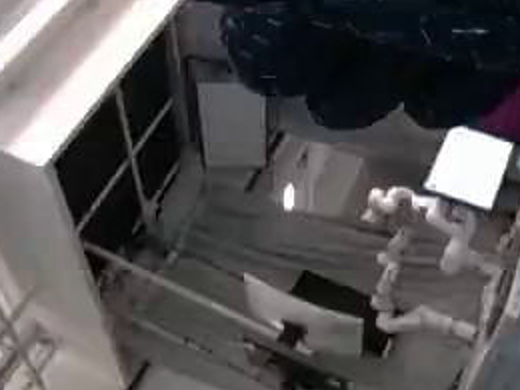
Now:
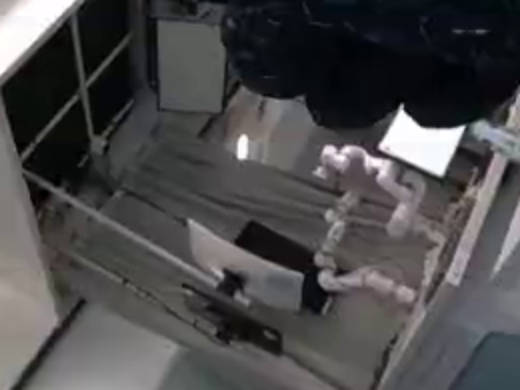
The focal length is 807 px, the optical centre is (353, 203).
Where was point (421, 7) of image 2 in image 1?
on the gripper
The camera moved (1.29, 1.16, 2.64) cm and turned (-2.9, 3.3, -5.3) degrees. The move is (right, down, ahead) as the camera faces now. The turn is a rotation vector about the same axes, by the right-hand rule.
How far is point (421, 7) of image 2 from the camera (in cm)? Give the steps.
In image 1: it moves with the camera, so can't triangulate
Depth ≈ 8.2 cm
